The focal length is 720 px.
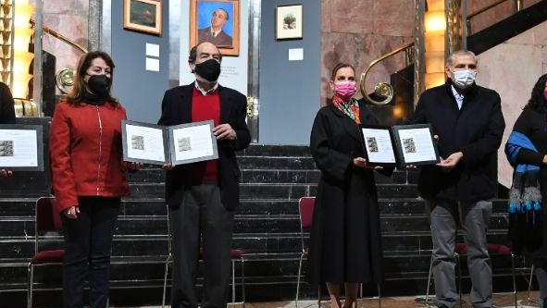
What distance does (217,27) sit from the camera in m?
10.4

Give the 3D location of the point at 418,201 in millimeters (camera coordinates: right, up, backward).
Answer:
(1446, -469, -7098)

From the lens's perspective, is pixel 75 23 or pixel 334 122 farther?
pixel 75 23

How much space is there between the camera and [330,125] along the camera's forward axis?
4.59 metres

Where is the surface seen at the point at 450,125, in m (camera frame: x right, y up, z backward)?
(1.17, 0.19, -4.70)

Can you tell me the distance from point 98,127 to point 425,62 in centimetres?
528

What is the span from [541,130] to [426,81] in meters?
3.80

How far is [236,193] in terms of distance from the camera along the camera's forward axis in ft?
14.5

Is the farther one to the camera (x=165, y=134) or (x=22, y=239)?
(x=22, y=239)

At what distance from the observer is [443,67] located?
848 centimetres

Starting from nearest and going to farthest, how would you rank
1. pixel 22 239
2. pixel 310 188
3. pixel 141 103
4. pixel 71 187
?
pixel 71 187 → pixel 22 239 → pixel 310 188 → pixel 141 103

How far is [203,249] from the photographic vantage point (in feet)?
14.5

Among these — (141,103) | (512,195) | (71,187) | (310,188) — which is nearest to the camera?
(71,187)

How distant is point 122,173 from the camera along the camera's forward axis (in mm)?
4289

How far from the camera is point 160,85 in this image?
9.82 meters

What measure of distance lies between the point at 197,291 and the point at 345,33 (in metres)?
6.21

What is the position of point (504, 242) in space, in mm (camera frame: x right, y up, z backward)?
(2160, -829, -6612)

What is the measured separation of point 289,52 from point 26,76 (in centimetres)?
372

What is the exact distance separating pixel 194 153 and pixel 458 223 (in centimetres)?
192

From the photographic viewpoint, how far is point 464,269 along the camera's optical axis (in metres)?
6.30

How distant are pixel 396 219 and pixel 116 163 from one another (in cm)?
321

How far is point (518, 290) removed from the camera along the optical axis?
6.14 metres

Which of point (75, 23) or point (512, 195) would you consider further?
point (75, 23)
